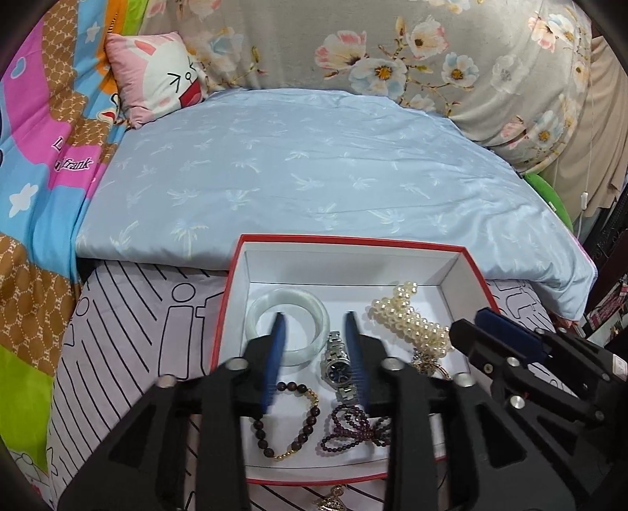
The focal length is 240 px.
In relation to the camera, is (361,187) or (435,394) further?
(361,187)

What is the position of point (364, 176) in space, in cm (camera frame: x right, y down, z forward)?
(7.9, -12.4, 36.1)

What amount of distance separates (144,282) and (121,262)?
55mm

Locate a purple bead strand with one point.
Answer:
(352, 427)

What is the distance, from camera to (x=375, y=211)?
294mm

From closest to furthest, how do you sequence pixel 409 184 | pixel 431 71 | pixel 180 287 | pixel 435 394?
pixel 435 394 < pixel 180 287 < pixel 409 184 < pixel 431 71

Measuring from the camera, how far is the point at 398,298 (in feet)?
0.703

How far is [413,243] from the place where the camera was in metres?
0.220

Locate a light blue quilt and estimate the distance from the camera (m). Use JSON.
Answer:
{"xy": [314, 166], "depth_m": 0.362}

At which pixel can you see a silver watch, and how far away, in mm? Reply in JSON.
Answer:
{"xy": [336, 364], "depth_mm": 178}

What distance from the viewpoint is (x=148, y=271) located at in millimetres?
228

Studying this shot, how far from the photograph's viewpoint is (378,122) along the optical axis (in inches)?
25.08

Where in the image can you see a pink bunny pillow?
(157, 71)

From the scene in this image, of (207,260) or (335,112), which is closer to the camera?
(207,260)

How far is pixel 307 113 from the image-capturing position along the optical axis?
0.607 metres

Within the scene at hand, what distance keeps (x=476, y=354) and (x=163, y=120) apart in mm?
787

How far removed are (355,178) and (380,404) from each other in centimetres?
33.5

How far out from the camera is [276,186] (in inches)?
12.14

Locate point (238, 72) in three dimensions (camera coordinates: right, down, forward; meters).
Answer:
(-0.286, -0.685, 0.685)

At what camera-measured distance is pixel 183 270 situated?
23.9 cm

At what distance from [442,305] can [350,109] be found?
2.317 ft

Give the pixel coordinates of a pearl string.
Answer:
(412,318)

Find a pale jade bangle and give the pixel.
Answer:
(288, 309)
